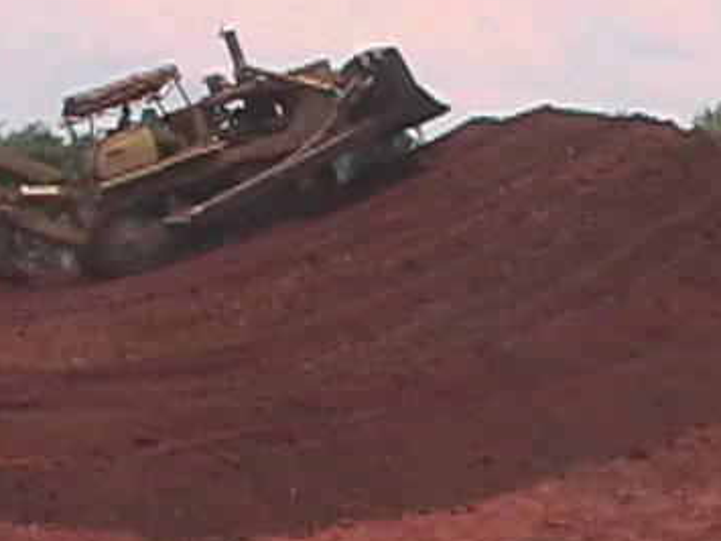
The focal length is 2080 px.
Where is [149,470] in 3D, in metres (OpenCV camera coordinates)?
(-1.18, 1.12, 11.65)

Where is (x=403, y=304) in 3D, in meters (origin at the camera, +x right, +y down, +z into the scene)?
(0.33, 0.26, 15.99)

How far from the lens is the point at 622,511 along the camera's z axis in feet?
38.6

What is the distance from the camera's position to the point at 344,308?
1605 centimetres

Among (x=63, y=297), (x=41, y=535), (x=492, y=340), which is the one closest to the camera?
(x=41, y=535)

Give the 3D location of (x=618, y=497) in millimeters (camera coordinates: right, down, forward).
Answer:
(1499, 1316, 12202)

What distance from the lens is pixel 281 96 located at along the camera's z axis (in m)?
22.1

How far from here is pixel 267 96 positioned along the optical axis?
2221cm

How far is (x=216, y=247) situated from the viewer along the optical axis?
68.5ft

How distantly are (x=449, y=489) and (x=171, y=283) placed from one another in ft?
20.7

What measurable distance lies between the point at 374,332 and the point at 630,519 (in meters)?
4.12

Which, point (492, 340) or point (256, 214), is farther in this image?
point (256, 214)

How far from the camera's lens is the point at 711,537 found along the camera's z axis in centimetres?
1076

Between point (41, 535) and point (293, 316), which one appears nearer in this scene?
point (41, 535)

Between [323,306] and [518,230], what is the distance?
7.29ft

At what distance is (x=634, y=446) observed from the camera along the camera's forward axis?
13414 millimetres

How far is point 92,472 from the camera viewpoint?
11520mm

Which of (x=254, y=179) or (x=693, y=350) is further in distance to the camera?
(x=254, y=179)

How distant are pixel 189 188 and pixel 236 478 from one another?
9.96 metres

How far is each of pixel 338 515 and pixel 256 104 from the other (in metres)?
11.0

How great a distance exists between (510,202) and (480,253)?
174 centimetres

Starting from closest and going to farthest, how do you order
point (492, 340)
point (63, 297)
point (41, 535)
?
point (41, 535) < point (492, 340) < point (63, 297)

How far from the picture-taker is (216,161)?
21.5 metres
